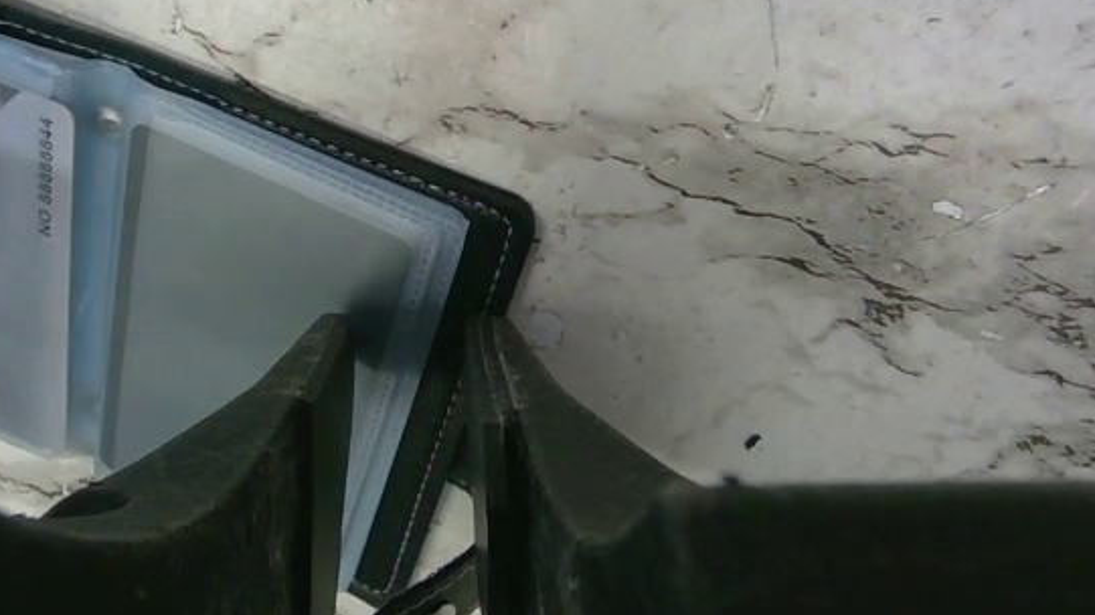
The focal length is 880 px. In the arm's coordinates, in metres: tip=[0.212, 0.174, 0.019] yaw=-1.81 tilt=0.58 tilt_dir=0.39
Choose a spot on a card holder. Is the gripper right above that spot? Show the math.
Card holder: pixel (122, 217)
Going straight down, the gripper lands at: (418, 326)
Offset right in the image ≈ -0.057 m
Offset up in the image ≈ 0.014 m
Image right, in the arm's axes = (cos(yaw), sin(yaw)) = (cos(-1.81), sin(-1.81)) = (-0.237, -0.972)
Image up, in the arm's axes = (-sin(yaw), cos(yaw)) = (0.972, -0.237)
Move = offset right × image right + offset up × image up = -0.057 × (-0.237, -0.972) + 0.014 × (0.972, -0.237) = (0.027, 0.052) m
Goal = tip + move = (0.212, 0.174) + (0.027, 0.052) = (0.239, 0.226) m
Length of the move = √(0.027² + 0.052²) = 0.059 m
Lined up (within 0.02 m)? 0.059 ≥ 0.02, so no
